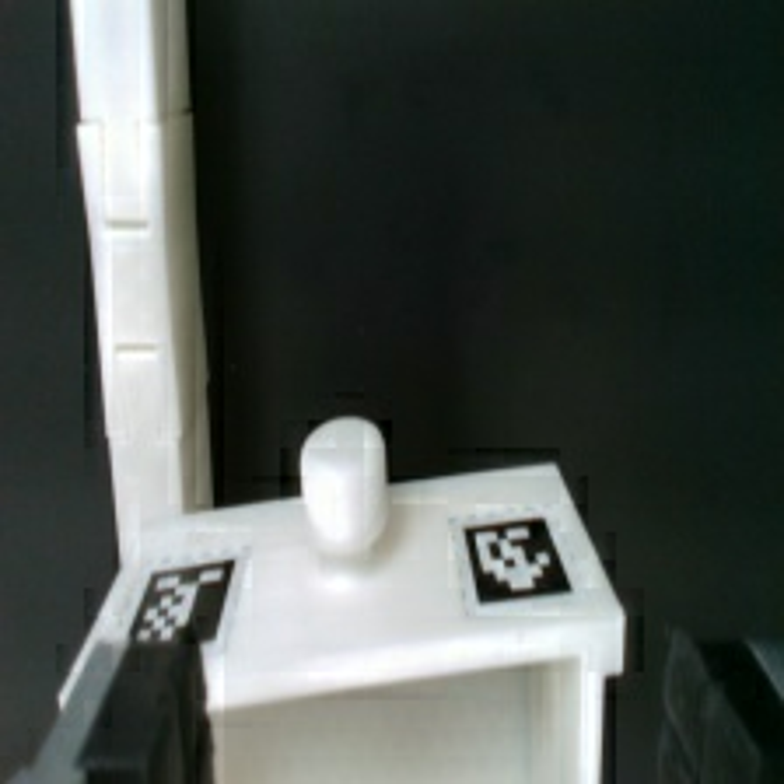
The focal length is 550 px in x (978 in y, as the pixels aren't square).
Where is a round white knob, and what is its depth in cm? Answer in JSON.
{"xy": [344, 484], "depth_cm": 11.3}
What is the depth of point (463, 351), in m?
0.19
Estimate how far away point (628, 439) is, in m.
0.20
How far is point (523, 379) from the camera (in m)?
0.20
